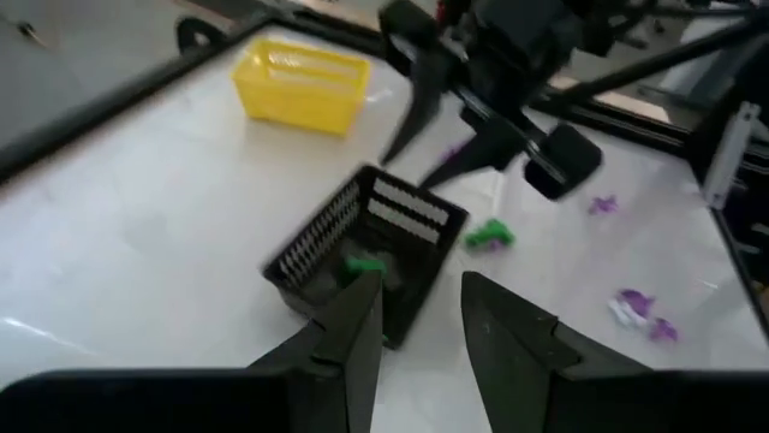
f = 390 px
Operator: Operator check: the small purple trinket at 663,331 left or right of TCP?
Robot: right
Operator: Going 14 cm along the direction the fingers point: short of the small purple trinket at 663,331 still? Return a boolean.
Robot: true
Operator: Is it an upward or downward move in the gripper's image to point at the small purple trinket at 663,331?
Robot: down
